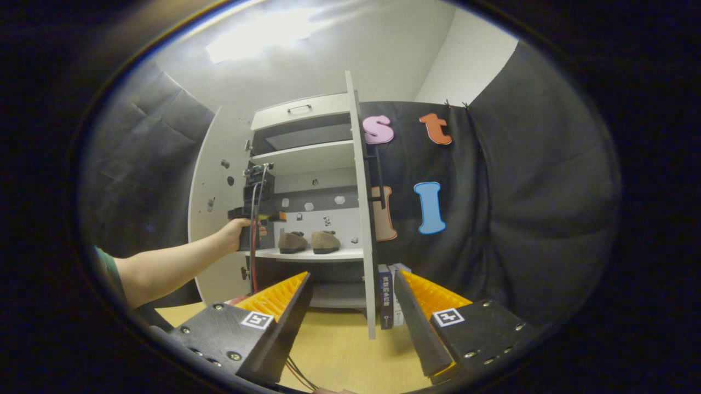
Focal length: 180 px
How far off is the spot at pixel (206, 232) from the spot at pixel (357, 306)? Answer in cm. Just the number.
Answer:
53.8
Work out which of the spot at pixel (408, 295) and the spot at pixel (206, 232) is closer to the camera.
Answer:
spot at pixel (408, 295)
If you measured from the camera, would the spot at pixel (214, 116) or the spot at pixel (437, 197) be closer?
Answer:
spot at pixel (214, 116)
